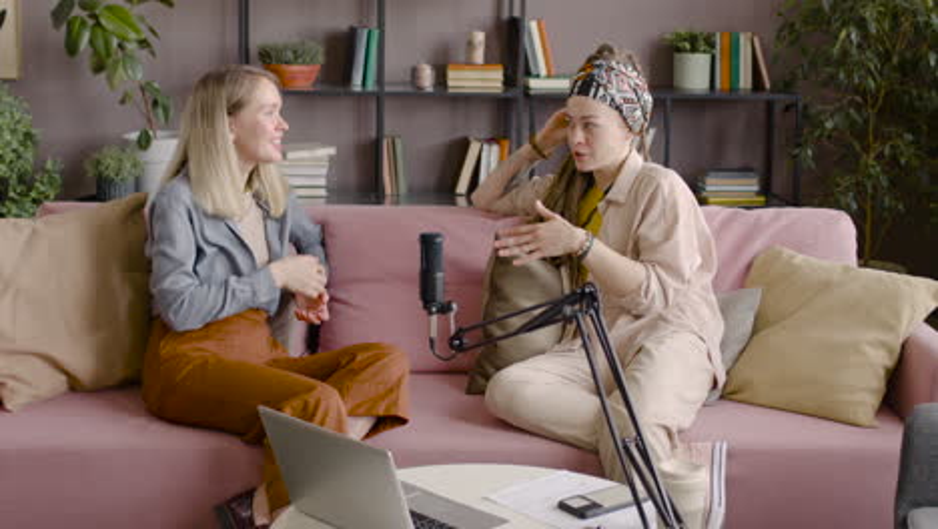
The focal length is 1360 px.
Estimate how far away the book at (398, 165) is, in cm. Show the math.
Edge pixels: (396, 135), (401, 196)
Real span across the view ~ 22.5 cm
Apparent span = sqrt((401 - 396)**2 + (196 - 135)**2) = 61 px
Depth = focal length * real span / apparent span = 1360 * 22.5 / 61 = 501.6 cm
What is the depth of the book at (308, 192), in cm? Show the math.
Edge pixels: (293, 193), (328, 193)
Real span across the view ~ 12.2 cm
Apparent span = 328 - 293 = 35 px
Depth = focal length * real span / apparent span = 1360 * 12.2 / 35 = 474.1 cm
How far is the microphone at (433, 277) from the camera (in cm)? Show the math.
Edge pixels: (432, 231), (432, 313)
Real span across the view ~ 11.0 cm
Apparent span = 313 - 231 = 82 px
Depth = focal length * real span / apparent span = 1360 * 11.0 / 82 = 182.4 cm
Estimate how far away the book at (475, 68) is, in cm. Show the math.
Edge pixels: (446, 66), (503, 68)
Real span across the view ~ 20.4 cm
Apparent span = sqrt((503 - 446)**2 + (68 - 66)**2) = 57 px
Depth = focal length * real span / apparent span = 1360 * 20.4 / 57 = 486.7 cm
